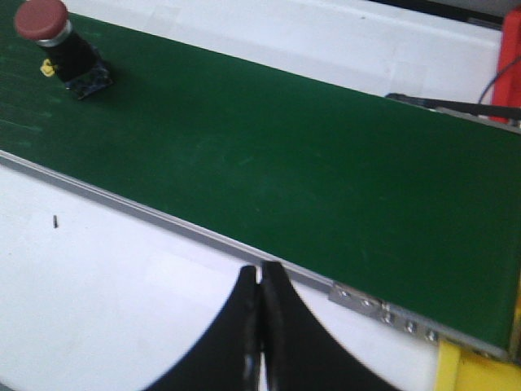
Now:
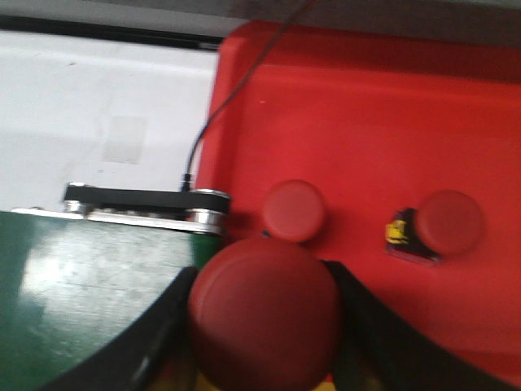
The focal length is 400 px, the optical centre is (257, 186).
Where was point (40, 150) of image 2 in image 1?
[337, 76]
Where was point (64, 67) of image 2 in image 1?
[357, 20]
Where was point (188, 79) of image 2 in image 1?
[461, 42]
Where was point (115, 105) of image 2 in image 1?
[398, 53]
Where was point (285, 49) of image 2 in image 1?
out of view
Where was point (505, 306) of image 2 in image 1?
out of view
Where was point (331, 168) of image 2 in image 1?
out of view
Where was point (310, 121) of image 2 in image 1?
out of view
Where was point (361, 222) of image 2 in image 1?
out of view
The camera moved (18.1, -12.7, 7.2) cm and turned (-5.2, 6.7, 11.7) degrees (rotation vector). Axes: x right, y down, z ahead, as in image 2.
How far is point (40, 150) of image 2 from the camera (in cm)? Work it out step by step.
Match in image 1: (337, 76)
Lens distortion: small
Corrected for the turn = (337, 76) rotated by (5.2, -6.7, -11.7) degrees = (263, 28)
Shift in x = 263 - 40 = 223 px
Pixels from centre = 263 - 257 = 6 px
Depth = (focal length · move right - pixels from centre · move ahead) / shift = (400 · 18.1 - 6 · 7.2) / 223 = (7240 - 43.2) / 223 = 7196.8 / 223 = 32.3 cm
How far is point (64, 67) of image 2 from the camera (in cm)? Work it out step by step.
Match in image 1: (357, 20)
Lens distortion: small
Corrected for the turn = (357, 20) rotated by (5.2, -6.7, -11.7) degrees = (272, -34)
Shift in x = 272 - 64 = 208 px
Pixels from centre = 272 - 257 = 15 px
Depth = (focal length · move right - pixels from centre · move ahead) / shift = (400 · 18.1 - 15 · 7.2) / 208 = (7240 - 108) / 208 = 7132 / 208 = 34.3 cm
